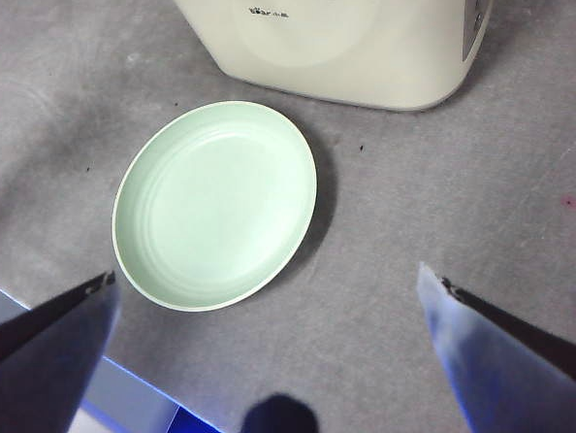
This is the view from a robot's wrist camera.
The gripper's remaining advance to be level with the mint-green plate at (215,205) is 26.3 cm.
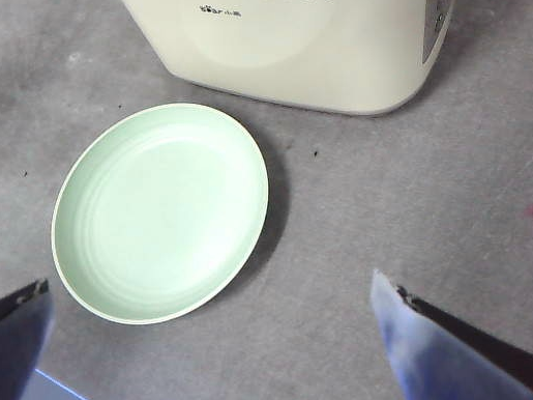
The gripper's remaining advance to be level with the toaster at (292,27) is 21.0 cm.
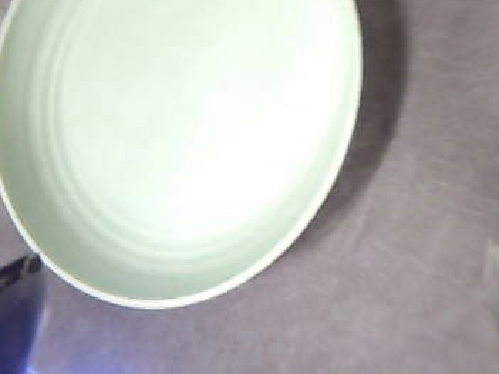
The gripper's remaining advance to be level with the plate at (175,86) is 18.4 cm.
